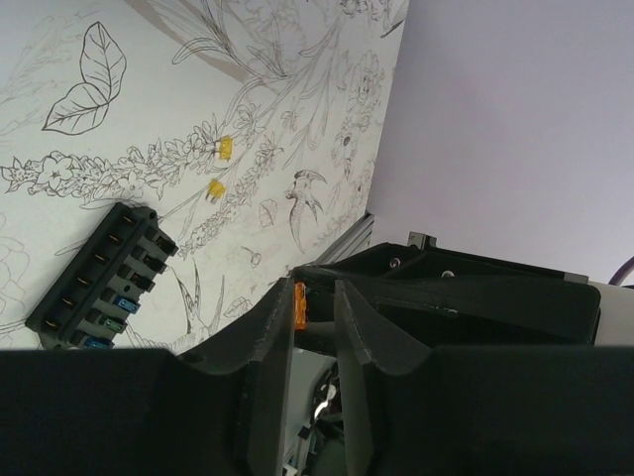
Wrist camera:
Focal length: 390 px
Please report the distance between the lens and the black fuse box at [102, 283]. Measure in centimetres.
24.6 centimetres

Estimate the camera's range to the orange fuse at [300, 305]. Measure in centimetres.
15.6 centimetres

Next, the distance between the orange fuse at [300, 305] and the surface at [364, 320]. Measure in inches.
2.4 inches

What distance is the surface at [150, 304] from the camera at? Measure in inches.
13.0 inches

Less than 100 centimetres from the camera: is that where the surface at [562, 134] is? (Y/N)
Y

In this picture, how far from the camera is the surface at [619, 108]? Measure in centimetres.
59.7 centimetres

